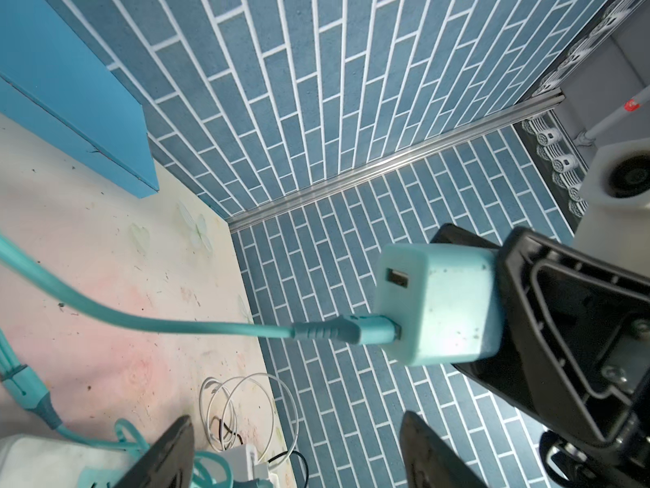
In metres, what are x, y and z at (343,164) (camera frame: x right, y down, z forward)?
(0.044, -0.191, 0.739)

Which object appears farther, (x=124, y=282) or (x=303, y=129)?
(x=303, y=129)

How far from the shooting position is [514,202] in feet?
2.510

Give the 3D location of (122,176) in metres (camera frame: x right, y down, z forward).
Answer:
(-0.231, -0.072, 0.293)

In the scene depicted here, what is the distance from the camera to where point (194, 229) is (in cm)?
48.6

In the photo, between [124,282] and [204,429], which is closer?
[124,282]

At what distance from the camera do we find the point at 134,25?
29.0 cm

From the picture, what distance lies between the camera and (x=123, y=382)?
0.218 m

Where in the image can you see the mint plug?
[439, 304]

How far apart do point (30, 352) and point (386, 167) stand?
0.763 meters

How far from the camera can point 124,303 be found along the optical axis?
25.1 centimetres

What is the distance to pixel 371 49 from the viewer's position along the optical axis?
447 mm

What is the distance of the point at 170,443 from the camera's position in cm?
7.0

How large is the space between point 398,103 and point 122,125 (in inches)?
19.66

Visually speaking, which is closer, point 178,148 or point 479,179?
point 178,148

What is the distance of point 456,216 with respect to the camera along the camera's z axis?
2.516 feet

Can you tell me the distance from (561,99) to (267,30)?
0.779 metres

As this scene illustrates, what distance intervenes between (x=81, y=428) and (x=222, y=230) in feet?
1.665
